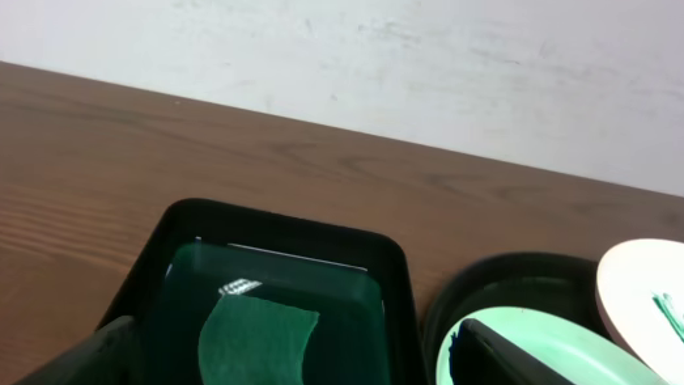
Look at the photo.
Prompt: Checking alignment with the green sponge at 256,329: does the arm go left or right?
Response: left

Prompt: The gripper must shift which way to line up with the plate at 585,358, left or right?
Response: right

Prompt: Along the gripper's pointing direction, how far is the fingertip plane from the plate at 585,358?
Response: approx. 15.5 cm

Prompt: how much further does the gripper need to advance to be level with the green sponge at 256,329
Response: approx. 12.4 cm

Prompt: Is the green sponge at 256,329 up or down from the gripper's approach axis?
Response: down

